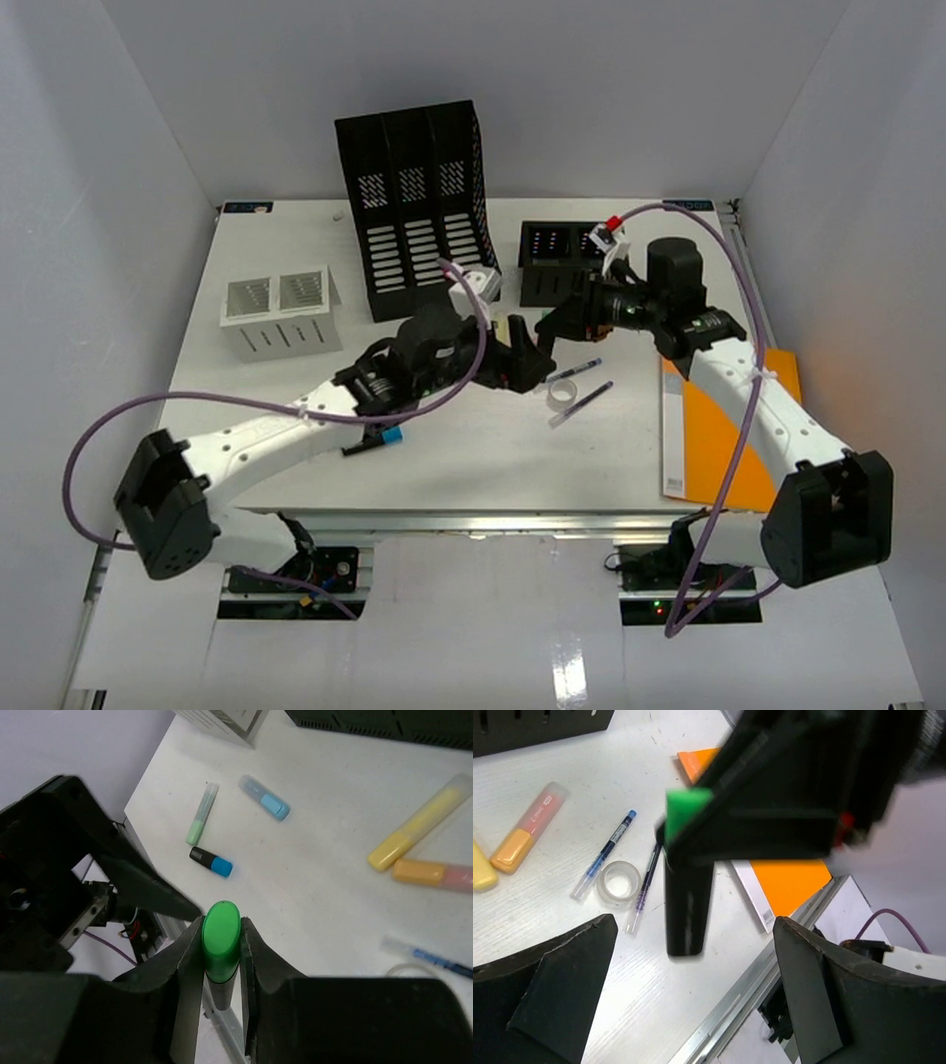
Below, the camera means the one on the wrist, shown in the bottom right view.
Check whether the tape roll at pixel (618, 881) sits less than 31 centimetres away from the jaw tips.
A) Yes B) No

A

